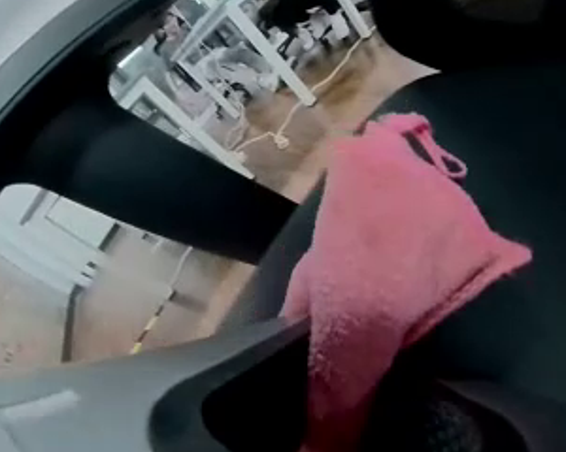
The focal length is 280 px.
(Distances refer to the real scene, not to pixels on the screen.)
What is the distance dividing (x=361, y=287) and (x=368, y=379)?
1.19 inches

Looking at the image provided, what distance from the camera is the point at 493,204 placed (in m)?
0.105

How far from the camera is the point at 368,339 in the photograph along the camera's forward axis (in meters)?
0.082

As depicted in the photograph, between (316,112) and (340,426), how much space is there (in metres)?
1.467

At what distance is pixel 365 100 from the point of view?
1.155 m

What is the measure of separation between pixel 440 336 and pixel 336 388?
0.044 metres

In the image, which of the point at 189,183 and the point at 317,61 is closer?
the point at 189,183

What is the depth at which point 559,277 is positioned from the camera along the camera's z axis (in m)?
0.072

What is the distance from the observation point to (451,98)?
0.156 meters

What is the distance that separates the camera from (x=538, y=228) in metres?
0.085

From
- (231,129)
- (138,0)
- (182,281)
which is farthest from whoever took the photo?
(231,129)

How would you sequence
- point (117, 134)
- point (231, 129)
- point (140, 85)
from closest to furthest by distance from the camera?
point (117, 134) < point (140, 85) < point (231, 129)

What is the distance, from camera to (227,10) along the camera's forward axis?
1.088 meters

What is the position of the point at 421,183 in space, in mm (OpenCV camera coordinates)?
(46, -14, 87)

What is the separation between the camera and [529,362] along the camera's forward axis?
6.9 cm

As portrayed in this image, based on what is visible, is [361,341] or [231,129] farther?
[231,129]

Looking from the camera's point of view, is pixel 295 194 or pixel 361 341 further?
pixel 295 194

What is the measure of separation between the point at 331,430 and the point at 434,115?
180 millimetres

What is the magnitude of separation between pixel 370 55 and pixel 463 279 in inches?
65.49

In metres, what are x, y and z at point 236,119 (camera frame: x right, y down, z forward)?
(-0.395, -0.848, 2.228)

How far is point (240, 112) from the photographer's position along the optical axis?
229.3 centimetres

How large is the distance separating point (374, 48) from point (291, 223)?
1660mm

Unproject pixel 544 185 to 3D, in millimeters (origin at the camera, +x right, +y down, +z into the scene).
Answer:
(111, -14, 90)
